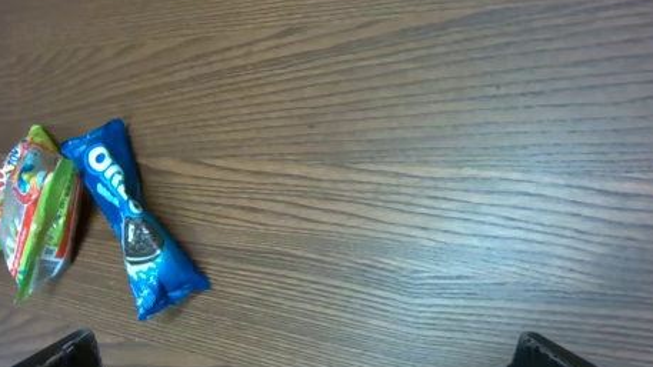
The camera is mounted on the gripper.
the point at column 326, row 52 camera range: 38.5 cm
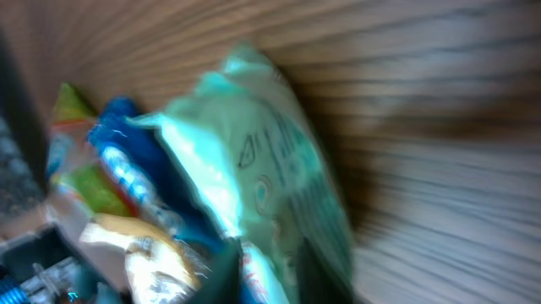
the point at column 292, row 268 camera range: 9.7 cm
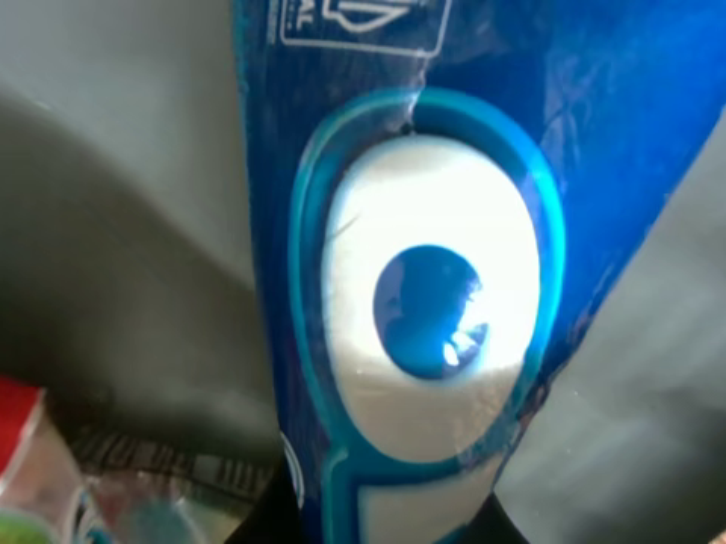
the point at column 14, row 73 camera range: 10.8 cm
